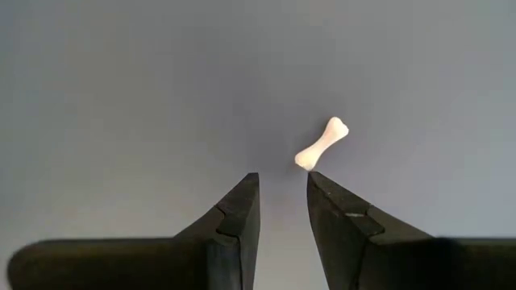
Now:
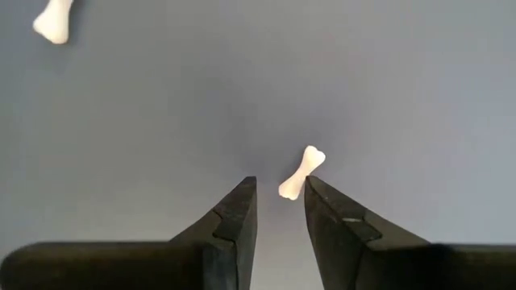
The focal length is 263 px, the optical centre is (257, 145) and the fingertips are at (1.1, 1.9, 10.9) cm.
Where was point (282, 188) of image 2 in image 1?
[299, 157]
